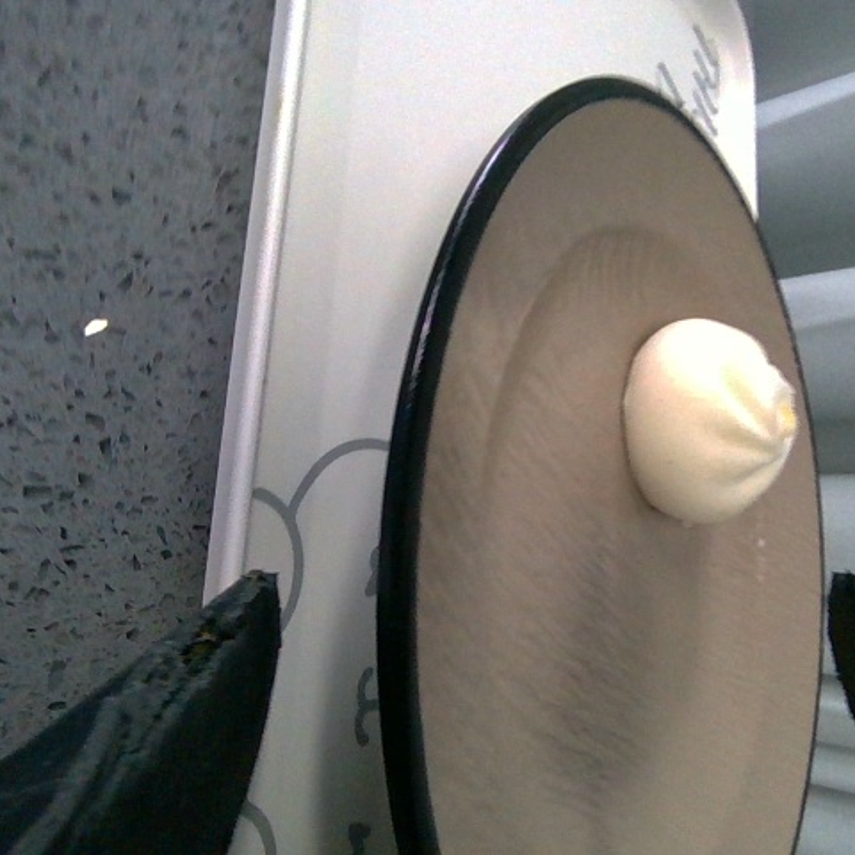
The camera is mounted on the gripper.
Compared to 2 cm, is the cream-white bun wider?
Yes
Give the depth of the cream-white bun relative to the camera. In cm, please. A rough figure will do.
The cream-white bun lies at roughly 18 cm from the camera.
